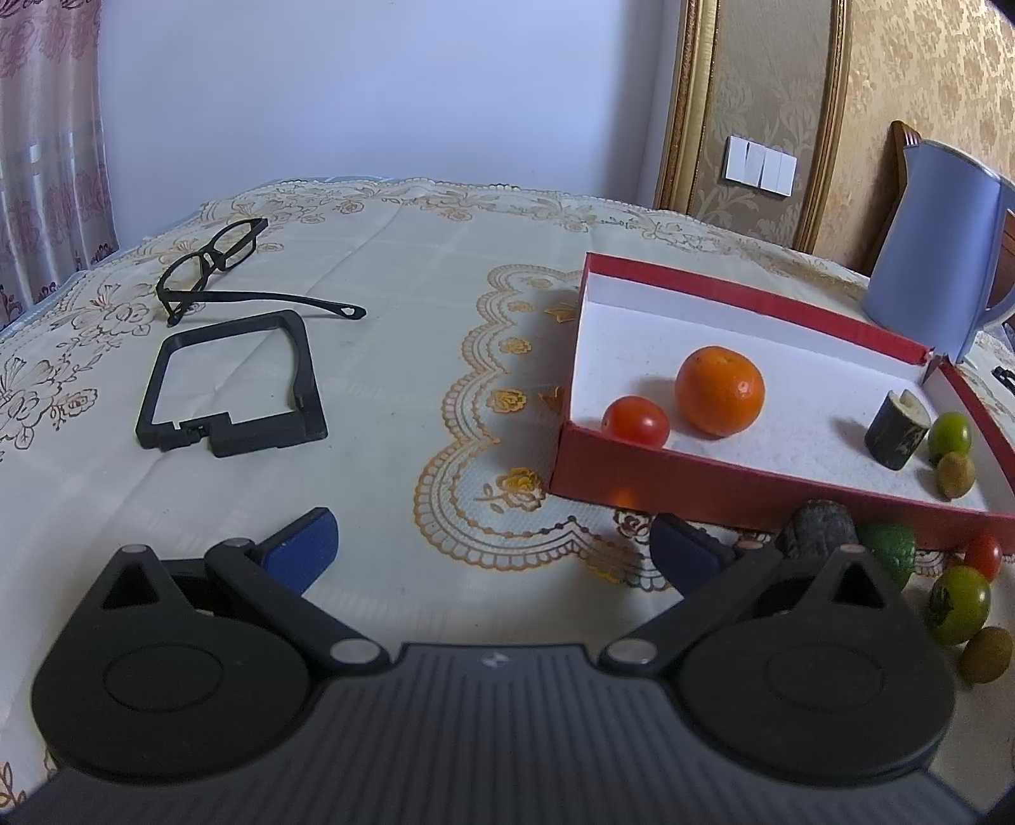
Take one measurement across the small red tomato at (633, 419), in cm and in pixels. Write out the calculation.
Real size ≈ 2.8 cm
Endpoints: (604, 412), (670, 428)
Apparent size = √((670 − 604)² + (428 − 412)²) = 68 px
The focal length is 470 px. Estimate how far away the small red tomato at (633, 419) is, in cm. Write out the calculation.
Depth = focal length × real size ÷ apparent size = 470 × 2.8 ÷ 68 = 19.4 cm
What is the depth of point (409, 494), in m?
0.170
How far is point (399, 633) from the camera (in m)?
0.125
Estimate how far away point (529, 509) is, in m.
0.168
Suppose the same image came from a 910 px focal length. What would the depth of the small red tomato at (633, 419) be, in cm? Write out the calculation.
Depth = focal length × real size ÷ apparent size = 910 × 2.8 ÷ 68 = 37.5 cm
